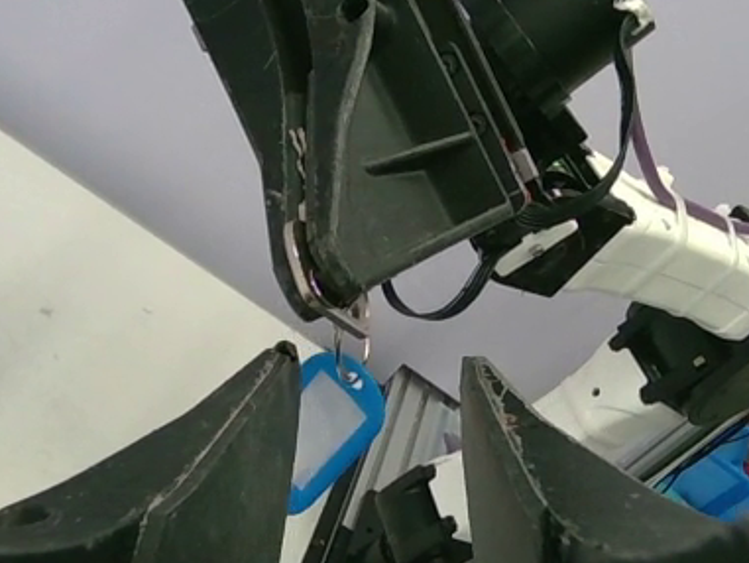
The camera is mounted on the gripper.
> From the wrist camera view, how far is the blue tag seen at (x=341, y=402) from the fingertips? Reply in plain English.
Measured at the fingertips, my distance to the blue tag seen at (x=341, y=402) is 1.6cm.
